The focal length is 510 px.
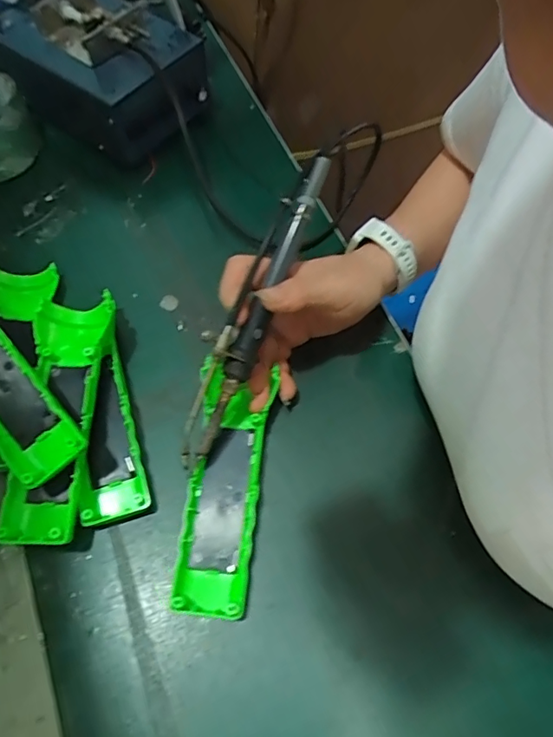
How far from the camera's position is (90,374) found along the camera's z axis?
0.338 metres

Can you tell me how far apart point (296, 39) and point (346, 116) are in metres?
0.149

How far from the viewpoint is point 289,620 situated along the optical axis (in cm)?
30.9

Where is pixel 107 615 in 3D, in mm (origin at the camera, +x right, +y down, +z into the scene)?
(-101, 148, 309)

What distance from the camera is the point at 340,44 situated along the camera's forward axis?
2.092 feet

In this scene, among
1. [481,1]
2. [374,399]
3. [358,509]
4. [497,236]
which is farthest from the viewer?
[481,1]

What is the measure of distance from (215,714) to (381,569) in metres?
0.127

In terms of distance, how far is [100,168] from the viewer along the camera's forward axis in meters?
0.461

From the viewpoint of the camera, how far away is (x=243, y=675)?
295 mm

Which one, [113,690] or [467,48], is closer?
[113,690]

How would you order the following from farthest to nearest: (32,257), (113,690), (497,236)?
1. (32,257)
2. (113,690)
3. (497,236)

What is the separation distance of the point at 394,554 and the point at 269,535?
0.082m

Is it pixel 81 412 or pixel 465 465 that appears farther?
pixel 81 412

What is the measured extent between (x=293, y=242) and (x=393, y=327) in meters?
0.121

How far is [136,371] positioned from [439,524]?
0.783 feet

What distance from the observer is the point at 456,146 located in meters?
0.398

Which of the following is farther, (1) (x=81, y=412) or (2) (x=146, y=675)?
(1) (x=81, y=412)

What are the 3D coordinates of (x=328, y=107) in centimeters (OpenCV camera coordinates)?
(7.2, -35.8, 70.5)

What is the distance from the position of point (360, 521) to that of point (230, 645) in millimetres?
109

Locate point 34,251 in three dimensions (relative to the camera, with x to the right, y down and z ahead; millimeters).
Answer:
(-204, -99, 432)

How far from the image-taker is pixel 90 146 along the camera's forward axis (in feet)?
1.460

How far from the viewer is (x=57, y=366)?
0.355 metres

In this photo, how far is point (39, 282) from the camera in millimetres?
408
